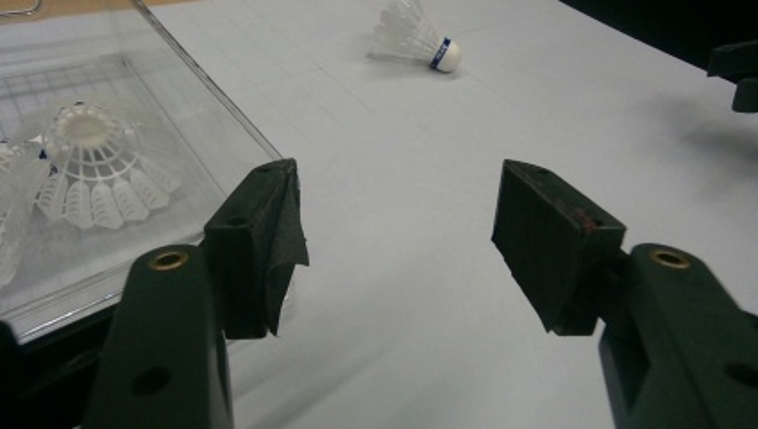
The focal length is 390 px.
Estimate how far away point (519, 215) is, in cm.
10.0
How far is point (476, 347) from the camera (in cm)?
18.3
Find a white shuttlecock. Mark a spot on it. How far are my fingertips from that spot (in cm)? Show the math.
Where the fingertips would meet: pixel (396, 197), depth ≈ 10.8 cm
White shuttlecock: pixel (408, 40), depth ≈ 32.7 cm
Ahead = object depth − fingertip depth = 32.7 − 10.8 = 21.9 cm
Right of the fingertips ≈ 1.9 cm
Down from the fingertips ≈ -14.3 cm
Straight-line distance = √(ahead² + right² + down²) = √(21.9² + 1.9² + (-14.3)²) = 26.2 cm
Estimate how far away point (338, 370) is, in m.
0.166
